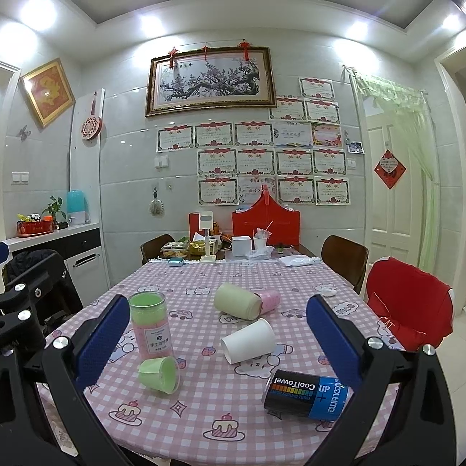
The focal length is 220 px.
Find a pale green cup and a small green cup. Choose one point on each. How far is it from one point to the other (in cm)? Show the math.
Pale green cup: pixel (236, 301), depth: about 51.2 cm
Small green cup: pixel (158, 374), depth: about 27.1 cm
Gap in the image plane: about 14.0 cm
Depth gap = 51.2 - 27.1 = 24.1 cm
Straight-line distance = sqrt(gap in the image plane^2 + depth gap^2) = sqrt(14.0^2 + 24.1^2) = 27.9 cm
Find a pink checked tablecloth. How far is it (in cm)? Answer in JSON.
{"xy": [218, 405], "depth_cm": 26.1}
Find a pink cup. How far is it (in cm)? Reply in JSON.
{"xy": [270, 300], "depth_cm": 53.1}
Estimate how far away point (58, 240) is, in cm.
116.4
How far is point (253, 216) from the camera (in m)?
1.297
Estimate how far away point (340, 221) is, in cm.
143.3
